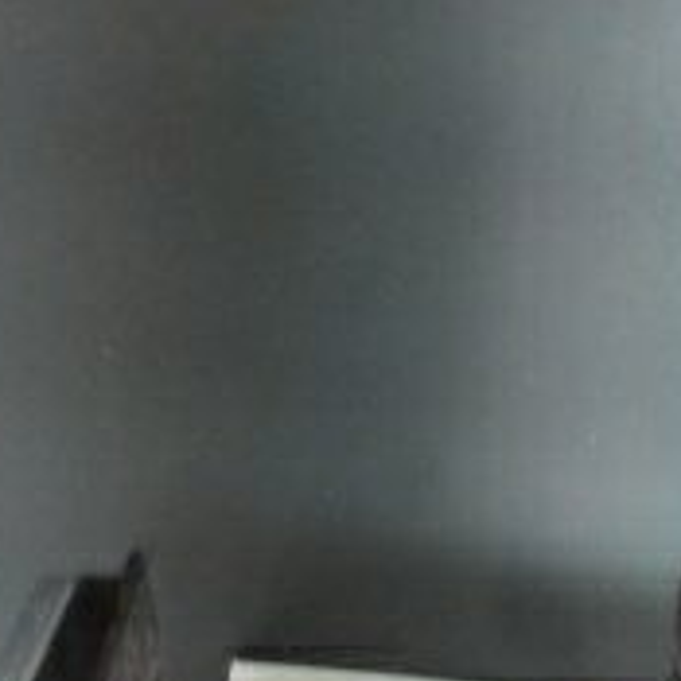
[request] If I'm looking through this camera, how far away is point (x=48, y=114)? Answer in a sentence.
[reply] The camera is separated from point (x=48, y=114) by 5.0 inches.
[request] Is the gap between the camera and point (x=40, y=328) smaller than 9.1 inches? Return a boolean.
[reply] true
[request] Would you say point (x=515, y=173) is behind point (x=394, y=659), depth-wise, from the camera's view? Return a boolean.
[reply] false
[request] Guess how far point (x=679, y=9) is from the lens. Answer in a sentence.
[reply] As far as I can tell, point (x=679, y=9) is 4.7 inches from the camera.
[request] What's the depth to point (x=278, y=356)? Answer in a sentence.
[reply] Looking through the camera, point (x=278, y=356) is about 5.4 inches away.
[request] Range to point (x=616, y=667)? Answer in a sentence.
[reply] Along the camera's viewing axis, point (x=616, y=667) is 6.1 inches out.
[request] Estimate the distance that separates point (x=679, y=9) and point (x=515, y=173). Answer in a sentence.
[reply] The straight-line distance between point (x=679, y=9) and point (x=515, y=173) is 1.5 inches.
